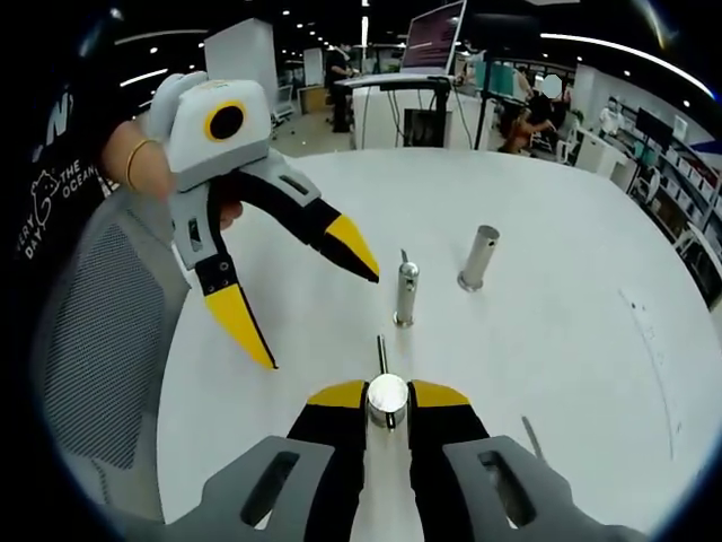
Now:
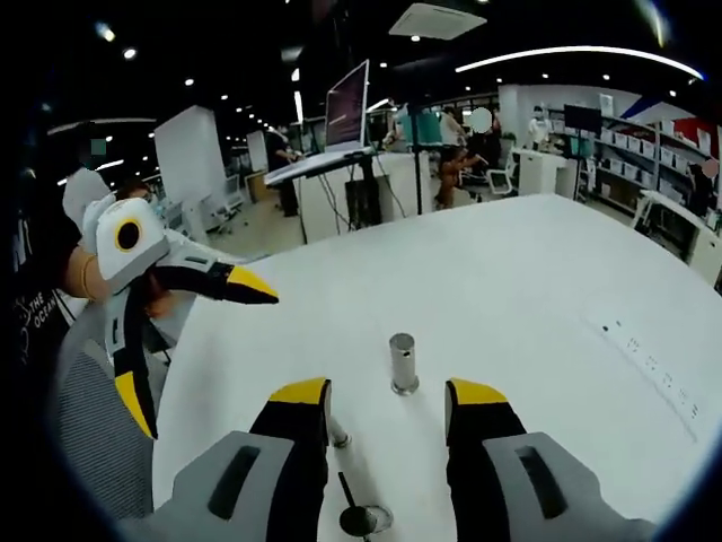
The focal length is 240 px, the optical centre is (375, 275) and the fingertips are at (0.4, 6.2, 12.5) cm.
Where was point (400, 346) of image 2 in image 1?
[486, 235]
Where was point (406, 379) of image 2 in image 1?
[474, 277]
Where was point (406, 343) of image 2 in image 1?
[492, 234]
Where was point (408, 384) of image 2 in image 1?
[473, 283]
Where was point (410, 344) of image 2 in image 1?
[494, 236]
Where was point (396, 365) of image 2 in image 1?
[472, 257]
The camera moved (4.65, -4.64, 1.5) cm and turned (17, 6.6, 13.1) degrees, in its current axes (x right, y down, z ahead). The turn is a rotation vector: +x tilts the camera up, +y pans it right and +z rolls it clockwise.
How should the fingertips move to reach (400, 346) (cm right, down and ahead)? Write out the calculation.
Same point in image 1: (486, 235)
Lens distortion: too large to triangulate
Depth by eye ≈ 17.3 cm
Right of the camera ≈ 1.8 cm
Down from the camera ≈ 5.3 cm
Offset = (right, down, depth) - fingertips = (1.8, 5.3, 17.3) - (0.4, 6.2, 12.5) = (1.4, -0.9, 4.8) cm
Would closing now pinch that exact spot? no
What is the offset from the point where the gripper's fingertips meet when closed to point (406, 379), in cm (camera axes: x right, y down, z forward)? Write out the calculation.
Same point in image 1: (474, 277)
Lens distortion: too large to triangulate
Depth by eye ≈ 19.2 cm
Right of the camera ≈ 2.7 cm
Down from the camera ≈ 9.0 cm
Offset = (right, down, depth) - fingertips = (2.7, 9.0, 19.2) - (0.4, 6.2, 12.5) = (2.3, 2.8, 6.7) cm
Would closing now pinch that exact spot? no
